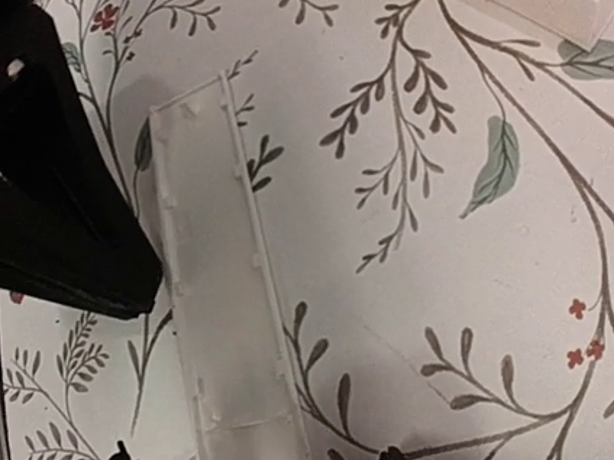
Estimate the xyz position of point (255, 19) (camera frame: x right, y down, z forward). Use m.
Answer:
(-0.016, -0.069, 0.152)

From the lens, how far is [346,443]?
4.08 inches

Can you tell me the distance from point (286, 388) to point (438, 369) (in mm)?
36

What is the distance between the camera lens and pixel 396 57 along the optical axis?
0.424ft

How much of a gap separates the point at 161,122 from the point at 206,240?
0.154 feet

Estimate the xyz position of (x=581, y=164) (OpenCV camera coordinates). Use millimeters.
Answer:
(65, -15, 104)

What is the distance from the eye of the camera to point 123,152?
154 mm

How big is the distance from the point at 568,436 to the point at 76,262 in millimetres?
111

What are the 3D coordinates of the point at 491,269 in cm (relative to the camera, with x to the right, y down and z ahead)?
(4.1, 0.9, 10.5)

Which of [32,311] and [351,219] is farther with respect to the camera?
[32,311]

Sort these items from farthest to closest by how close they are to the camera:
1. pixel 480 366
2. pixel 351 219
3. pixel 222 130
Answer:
pixel 222 130 > pixel 351 219 > pixel 480 366

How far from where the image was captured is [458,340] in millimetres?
103

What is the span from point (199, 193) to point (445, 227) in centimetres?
6.9

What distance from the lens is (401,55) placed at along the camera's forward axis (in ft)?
0.42

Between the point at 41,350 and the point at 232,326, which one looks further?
the point at 41,350

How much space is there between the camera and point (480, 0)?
0.412ft

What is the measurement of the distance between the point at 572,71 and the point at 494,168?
35 millimetres

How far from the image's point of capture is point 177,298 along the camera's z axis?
0.13 m

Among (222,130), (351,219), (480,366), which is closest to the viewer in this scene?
(480,366)

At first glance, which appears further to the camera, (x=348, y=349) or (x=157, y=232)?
(x=157, y=232)

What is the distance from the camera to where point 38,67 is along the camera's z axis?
3.97 inches

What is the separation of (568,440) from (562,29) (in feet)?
0.32

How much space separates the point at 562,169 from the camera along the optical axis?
4.14 inches
